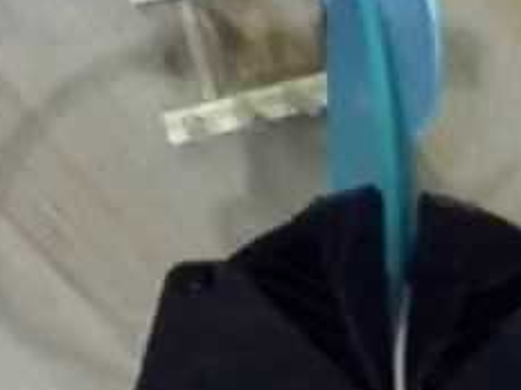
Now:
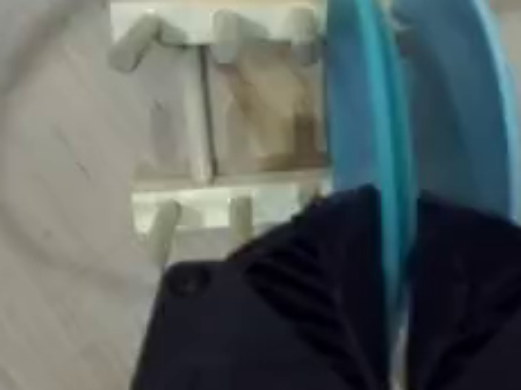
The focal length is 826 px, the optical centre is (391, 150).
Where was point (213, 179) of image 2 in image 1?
[218, 96]
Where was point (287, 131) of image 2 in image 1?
[265, 52]
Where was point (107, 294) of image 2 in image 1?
[155, 202]
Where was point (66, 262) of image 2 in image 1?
[118, 185]
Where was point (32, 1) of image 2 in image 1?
out of view
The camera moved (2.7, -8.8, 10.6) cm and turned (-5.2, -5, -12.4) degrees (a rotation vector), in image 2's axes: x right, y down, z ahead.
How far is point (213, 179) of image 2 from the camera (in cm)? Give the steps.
Same point in image 1: (218, 96)
Lens distortion: small
Without the rotation = (218, 96) rotated by (5.2, 5, 12.4) degrees = (314, -6)
Shift in y = -6 − 179 = -185 px
Pixels from centre = -6 − 150 = -156 px
Depth = (focal length × move down − pixels from centre × move ahead) / shift = (826 × (-8.8) − (-156) × 10.6) / (-185) = (-7268.8 − (-1653.6)) / (-185) = -5615.2 / (-185) = 30.4 cm
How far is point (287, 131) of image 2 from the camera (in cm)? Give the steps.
Same point in image 1: (265, 52)
Lens distortion: small
Without the rotation = (265, 52) rotated by (5.2, 5, 12.4) degrees = (368, -41)
Shift in y = -41 − 131 = -172 px
Pixels from centre = -41 − 150 = -191 px
Depth = (focal length × move down − pixels from centre × move ahead) / shift = (826 × (-8.8) − (-191) × 10.6) / (-172) = (-7268.8 − (-2024.6)) / (-172) = -5244.2 / (-172) = 30.5 cm
